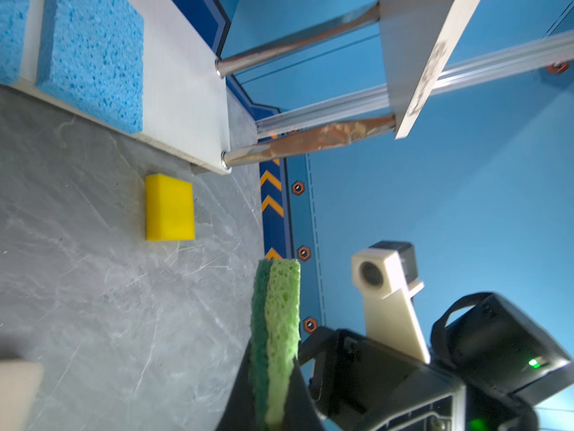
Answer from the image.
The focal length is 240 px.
What depth would a depth sensor at the camera report for the surface at (195, 23)?
[A] 100 cm
[B] 46 cm
[C] 68 cm
[D] 146 cm
[B]
depth of the surface at (126, 119)
[A] 10 cm
[B] 4 cm
[C] 21 cm
[C]
What's the depth of the surface at (311, 117) in this frame?
[A] 78 cm
[B] 130 cm
[A]
Compute the depth difference, the surface at (211, 193) minus the surface at (41, 187).
[A] 27 cm
[B] 14 cm
[C] 7 cm
[D] 3 cm
[A]
distance from camera to the surface at (525, 298)?
[A] 100 cm
[B] 61 cm
[C] 166 cm
[B]
Can you tell if the surface at (105, 341) is more than 10 cm away from the camera?
[A] No
[B] Yes
[B]
